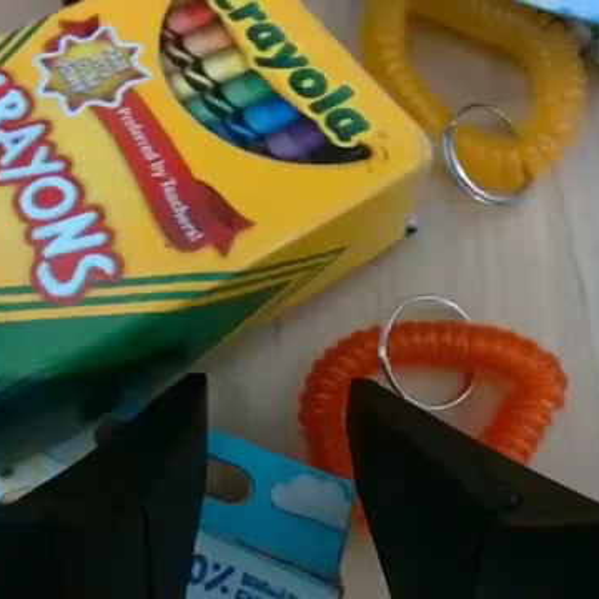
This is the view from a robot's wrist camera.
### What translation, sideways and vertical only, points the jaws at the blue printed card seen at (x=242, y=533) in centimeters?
Left: 0.6 centimeters and down: 1.9 centimeters.

